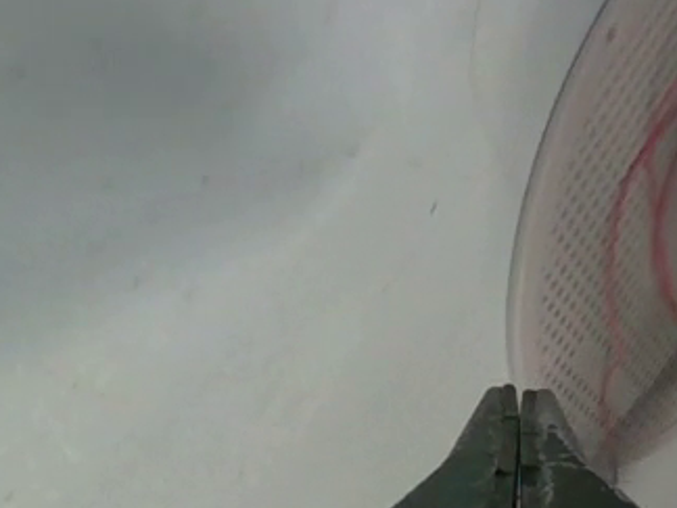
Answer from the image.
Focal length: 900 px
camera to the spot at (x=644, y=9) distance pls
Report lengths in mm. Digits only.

209

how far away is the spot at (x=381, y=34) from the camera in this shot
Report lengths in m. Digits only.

0.163

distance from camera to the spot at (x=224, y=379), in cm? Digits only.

17.1

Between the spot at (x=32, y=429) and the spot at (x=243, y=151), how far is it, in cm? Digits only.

5.4

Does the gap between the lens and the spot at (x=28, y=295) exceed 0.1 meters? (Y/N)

Y

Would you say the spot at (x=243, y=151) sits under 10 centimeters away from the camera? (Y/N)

N

